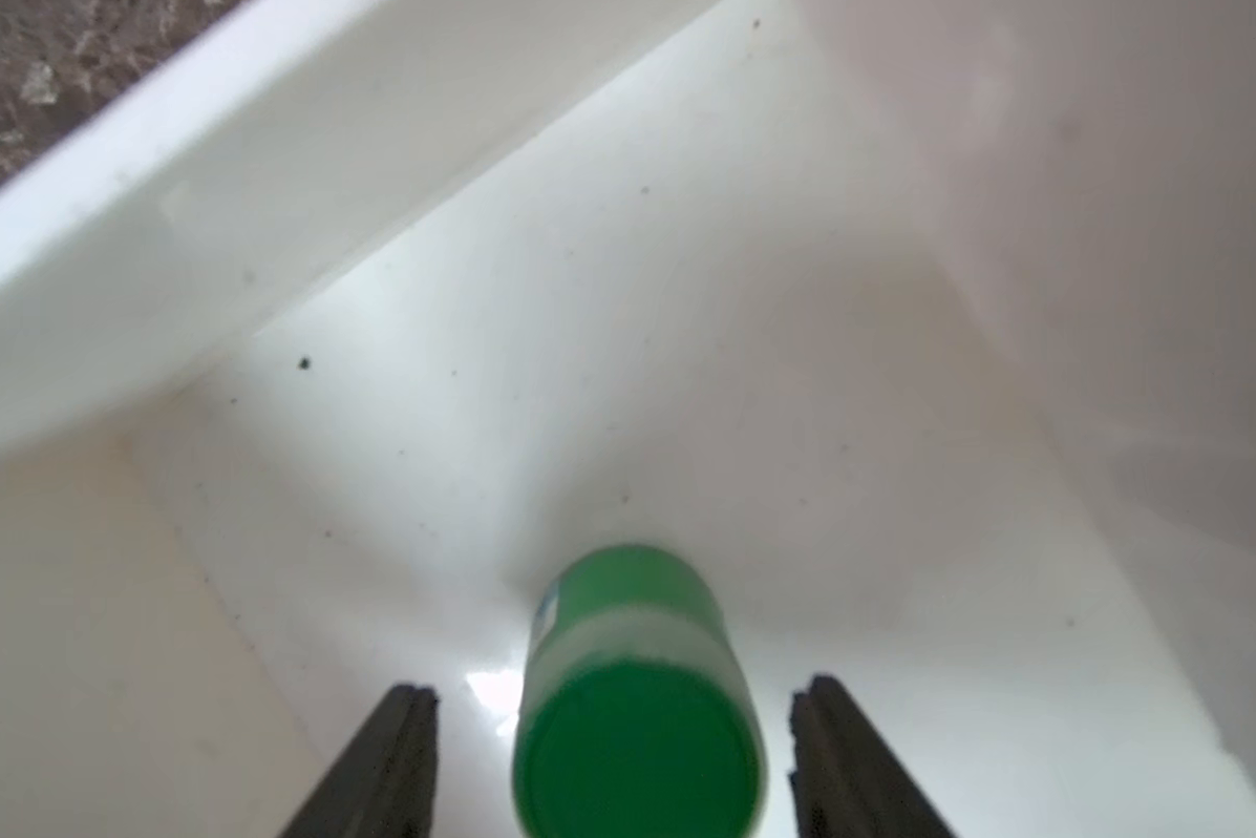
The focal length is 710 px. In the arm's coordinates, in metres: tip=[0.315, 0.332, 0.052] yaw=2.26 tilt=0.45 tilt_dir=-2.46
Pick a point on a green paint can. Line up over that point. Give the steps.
Green paint can: at (633, 780)
Going straight down, the gripper lands at: (607, 725)
Gap right in the picture ~ 0.003 m
Gap up in the picture ~ -0.001 m
Picture right, in the arm's axes = (cos(yaw), sin(yaw)) = (cos(2.26), sin(2.26)) = (-0.636, 0.772)
Picture up, in the arm's axes = (-sin(yaw), cos(yaw)) = (-0.772, -0.636)
Move = gap right * picture right + gap up * picture up = 0.003 * (-0.636, 0.772) + (-0.001) * (-0.772, -0.636) = (-0.001, 0.003) m
New position = tip + move = (0.315, 0.332) + (-0.001, 0.003) = (0.314, 0.335) m
Distance to move = sqrt((-0.001)**2 + 0.003**2) = 0.003 m
Lined up to begin with (within 0.02 m)? 0.003 < 0.02, so yes
